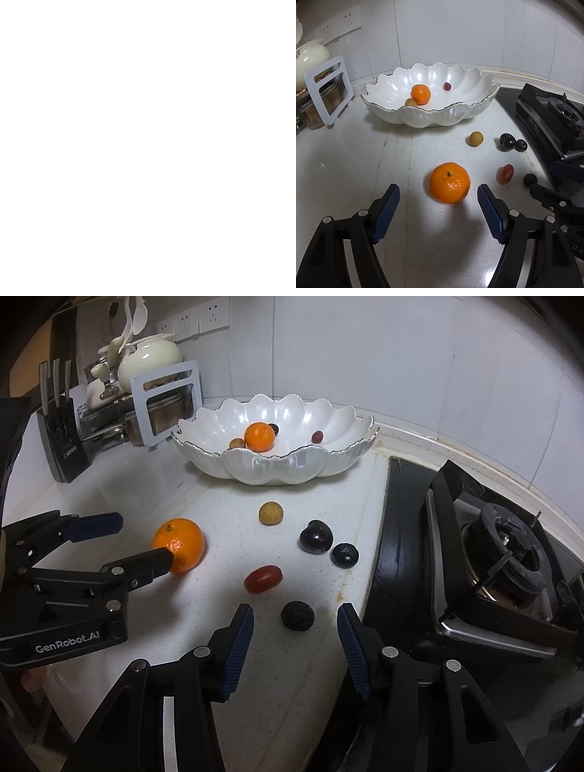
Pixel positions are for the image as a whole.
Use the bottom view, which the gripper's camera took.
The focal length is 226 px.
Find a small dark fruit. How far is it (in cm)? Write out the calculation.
Position in the image: (297, 615)
Edge pixels: (280, 615), (314, 615)
Span in the image = 314 - 280 = 34 px
True span ≈ 2.3 cm
Distance = focal length · true span / span in the image = 226 · 2.3 / 34 = 15.3 cm
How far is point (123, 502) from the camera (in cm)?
24.8
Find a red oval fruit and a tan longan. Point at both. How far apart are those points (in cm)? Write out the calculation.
Red oval fruit: at (263, 579), depth ≈ 16.2 cm
Tan longan: at (271, 513), depth ≈ 20.6 cm
Difference across the image ≈ 5.5 cm
Depth difference = 20.6 - 16.2 = 4.4 cm
Total distance = √(difference across the image² + depth difference²) = √(5.5² + 4.4²) = 7.0 cm
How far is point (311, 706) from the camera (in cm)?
11.3
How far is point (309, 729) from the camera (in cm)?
10.4
